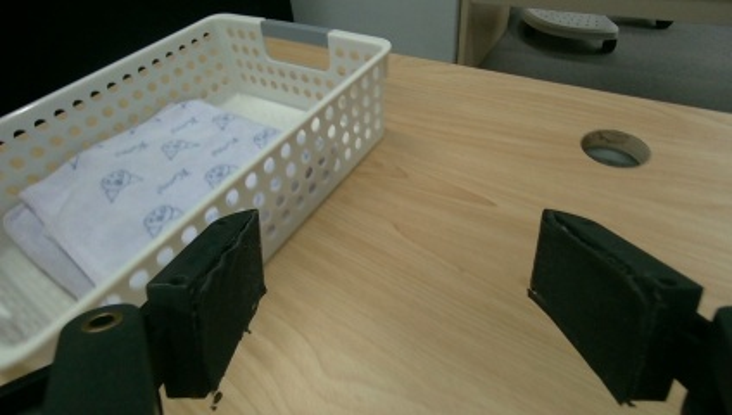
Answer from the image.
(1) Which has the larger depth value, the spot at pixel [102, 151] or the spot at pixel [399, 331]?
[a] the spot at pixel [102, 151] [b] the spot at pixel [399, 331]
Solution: a
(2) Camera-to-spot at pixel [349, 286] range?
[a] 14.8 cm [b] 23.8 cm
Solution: b
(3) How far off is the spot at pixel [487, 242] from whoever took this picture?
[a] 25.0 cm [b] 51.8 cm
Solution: a
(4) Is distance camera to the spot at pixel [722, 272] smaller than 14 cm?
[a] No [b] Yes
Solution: a
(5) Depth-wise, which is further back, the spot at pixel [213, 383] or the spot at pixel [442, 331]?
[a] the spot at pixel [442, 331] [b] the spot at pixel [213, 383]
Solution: a
